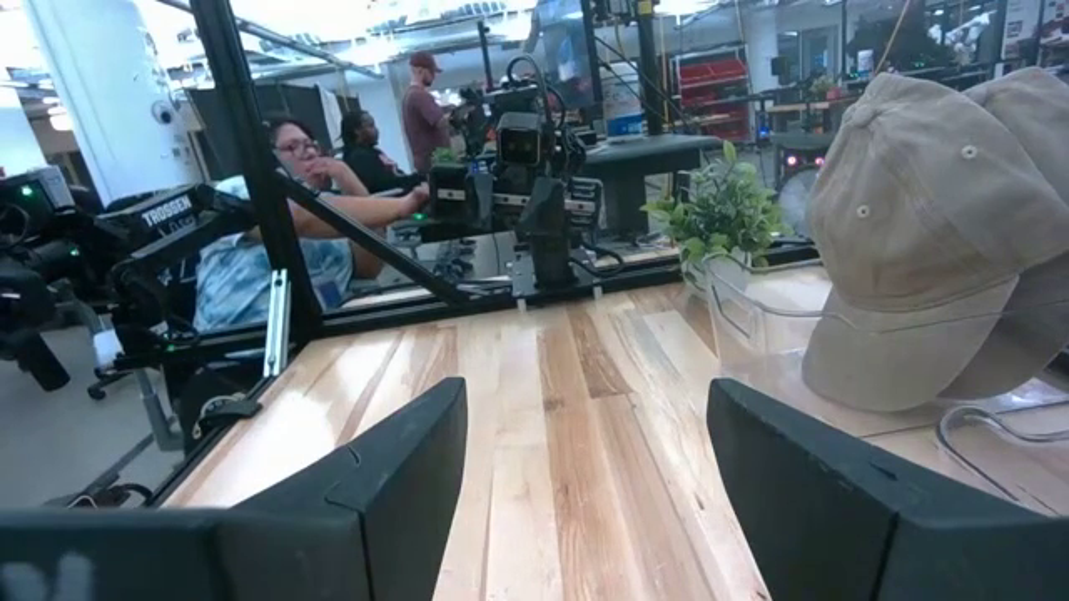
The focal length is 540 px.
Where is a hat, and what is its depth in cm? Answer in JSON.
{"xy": [937, 216], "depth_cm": 33.3}
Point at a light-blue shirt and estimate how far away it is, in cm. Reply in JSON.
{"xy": [224, 303], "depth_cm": 85.3}
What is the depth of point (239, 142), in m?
0.679
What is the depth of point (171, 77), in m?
3.953
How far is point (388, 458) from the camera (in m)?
0.071
